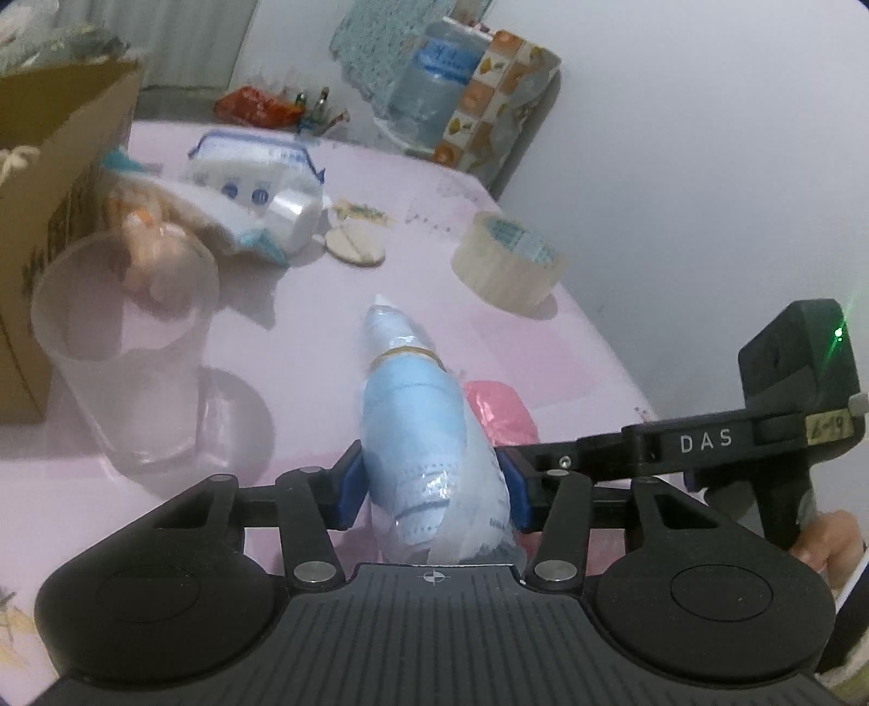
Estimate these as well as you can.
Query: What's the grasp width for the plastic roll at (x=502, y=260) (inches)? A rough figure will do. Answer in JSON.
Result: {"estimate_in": 4}
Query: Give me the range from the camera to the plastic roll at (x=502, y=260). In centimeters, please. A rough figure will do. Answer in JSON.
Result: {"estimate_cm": 33}
